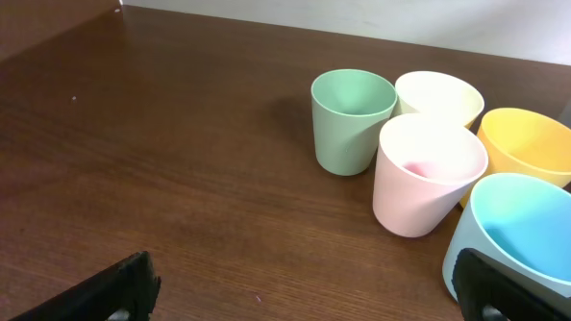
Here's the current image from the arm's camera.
Query: depth from camera for the soft pink plastic cup at (433,160)
A rough figure will do.
Result: 27 cm, roughly.
Query: What lateral offset separates the green cup at (353,93) from the gripper's fingertips? A rough figure will do.
Result: Roughly 4 cm to the right for the green cup at (353,93).
Query: How far sideways must you move the gripper to be aligned with the round blue plastic cup at (529,224)? A rough figure will do.
Result: Just about 16 cm to the right.
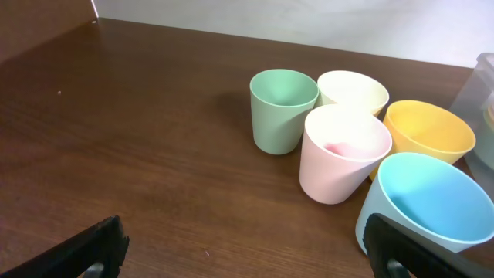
Query: depth from camera for the green cup at (283,89)
A rough figure will do.
Result: 31 cm, roughly.
Query: What lateral offset separates the green cup at (283,89) from the gripper's fingertips? A rough figure will do.
Result: Roughly 4 cm to the right for the green cup at (283,89).
Query: How far sideways must you move the gripper to be aligned with the round blue plastic cup at (424,193)? A rough figure will do.
Result: Just about 16 cm to the right.
